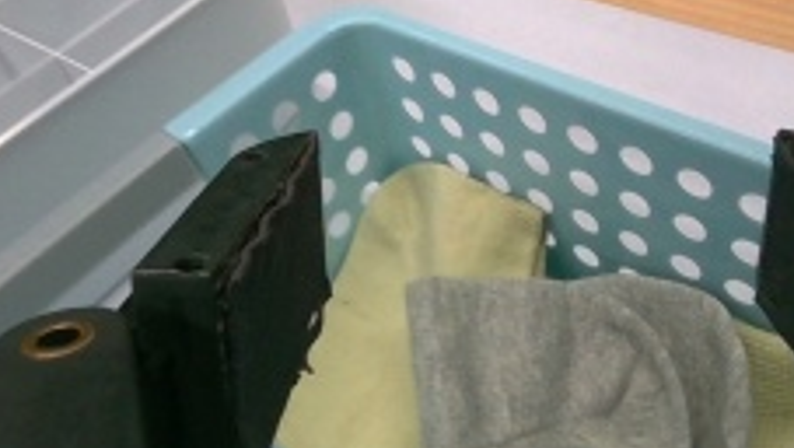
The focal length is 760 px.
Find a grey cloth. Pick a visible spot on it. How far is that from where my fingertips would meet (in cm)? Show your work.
Where the fingertips would meet: at (540, 180), depth ≈ 11.2 cm
Grey cloth: at (582, 376), depth ≈ 18.6 cm
Ahead = object depth - fingertip depth = 18.6 - 11.2 = 7.4 cm
Right of the fingertips ≈ 1.6 cm
Down from the fingertips ≈ 5.2 cm
Straight-line distance = sqrt(ahead^2 + right^2 + down^2) = sqrt(7.4^2 + 1.6^2 + 5.2^2) = 9.2 cm
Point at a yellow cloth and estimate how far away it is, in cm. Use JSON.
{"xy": [442, 229], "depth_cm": 22.4}
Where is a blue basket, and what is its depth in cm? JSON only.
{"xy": [645, 180], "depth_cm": 18.5}
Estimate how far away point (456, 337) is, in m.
0.186
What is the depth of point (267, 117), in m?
0.209
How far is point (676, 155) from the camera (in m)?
0.173
